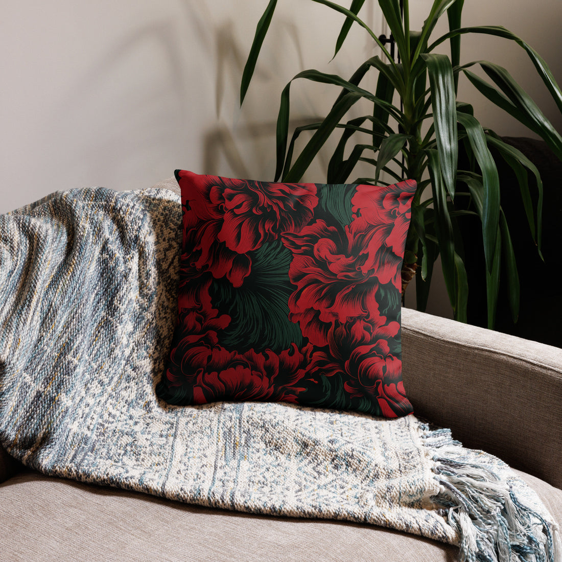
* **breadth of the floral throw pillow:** 0.44 m
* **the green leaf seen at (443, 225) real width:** 0.04 m
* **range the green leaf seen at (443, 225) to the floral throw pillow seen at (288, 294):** 0.38 m
